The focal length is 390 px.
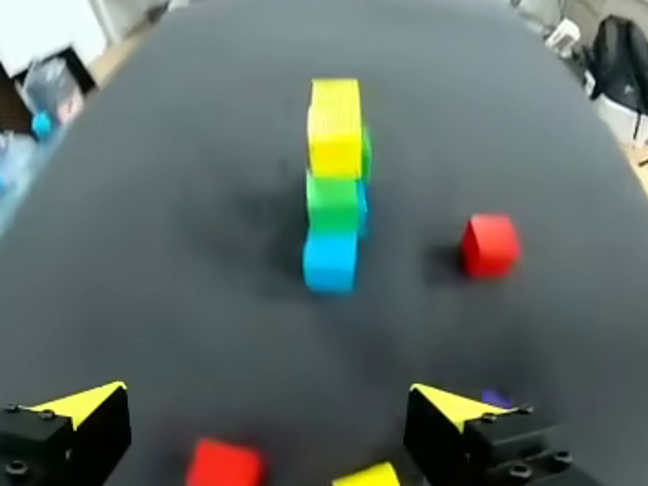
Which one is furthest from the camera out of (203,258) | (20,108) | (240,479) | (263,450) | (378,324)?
(20,108)

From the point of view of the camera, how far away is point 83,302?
252mm

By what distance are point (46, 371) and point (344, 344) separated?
0.217 metres

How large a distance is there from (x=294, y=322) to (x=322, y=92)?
15.2 centimetres

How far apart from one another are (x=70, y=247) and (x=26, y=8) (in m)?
2.465

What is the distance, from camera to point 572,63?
59.38 inches

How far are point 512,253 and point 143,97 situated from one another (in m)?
0.441

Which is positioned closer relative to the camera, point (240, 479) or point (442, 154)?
point (240, 479)

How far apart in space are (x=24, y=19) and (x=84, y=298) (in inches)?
98.24

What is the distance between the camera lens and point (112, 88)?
454mm

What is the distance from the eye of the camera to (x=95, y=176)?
1.109 ft

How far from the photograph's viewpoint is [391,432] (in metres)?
0.200

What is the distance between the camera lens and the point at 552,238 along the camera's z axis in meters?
0.272

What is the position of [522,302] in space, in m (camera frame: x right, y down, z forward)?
(0.141, 0.040, 0.243)

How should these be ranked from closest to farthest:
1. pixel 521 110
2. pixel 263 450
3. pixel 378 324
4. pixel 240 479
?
pixel 240 479 < pixel 263 450 < pixel 378 324 < pixel 521 110

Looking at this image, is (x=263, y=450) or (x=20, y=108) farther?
(x=20, y=108)

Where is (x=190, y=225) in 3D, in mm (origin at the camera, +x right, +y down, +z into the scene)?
(-105, -14, 292)

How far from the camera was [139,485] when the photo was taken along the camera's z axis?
0.584ft

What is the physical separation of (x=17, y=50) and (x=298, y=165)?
2.426 meters

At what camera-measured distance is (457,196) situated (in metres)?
0.299

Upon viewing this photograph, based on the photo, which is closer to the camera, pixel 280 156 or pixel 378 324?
pixel 378 324

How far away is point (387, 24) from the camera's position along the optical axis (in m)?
0.508

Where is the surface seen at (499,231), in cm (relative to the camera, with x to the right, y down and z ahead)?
(11.9, -0.8, 24.1)
